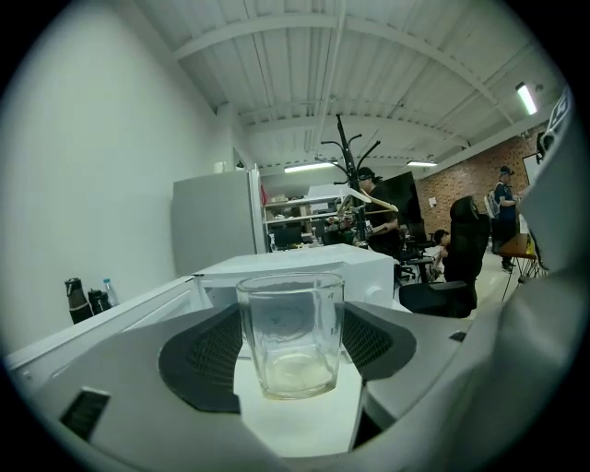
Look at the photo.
### Camera-to-spot at 304,268 range?
21 cm.

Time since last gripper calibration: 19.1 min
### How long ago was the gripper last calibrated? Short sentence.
The gripper was last calibrated 19.1 min ago.

### What's the camera's distance to pixel 319,182?
366 cm.

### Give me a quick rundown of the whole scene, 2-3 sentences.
It's a wide-angle wrist view of an indoor workspace with a white wall on the left, a brick wall on the right and a white ribbed ceiling. A clear glass is front and center, with a white surface behind it. Further back there's a dark coat rack, shelving, a black office chair and a few people.

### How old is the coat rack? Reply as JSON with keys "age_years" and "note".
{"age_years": null, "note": "can't tell the coat rack's age from a photo"}

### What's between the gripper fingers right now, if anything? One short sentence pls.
A clear drinking glass is between the gripper's dark pads.

### Between the spot at 304,268 and pixel 291,105, what's the distance?
238 cm.

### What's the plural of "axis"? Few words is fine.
It's "axes".

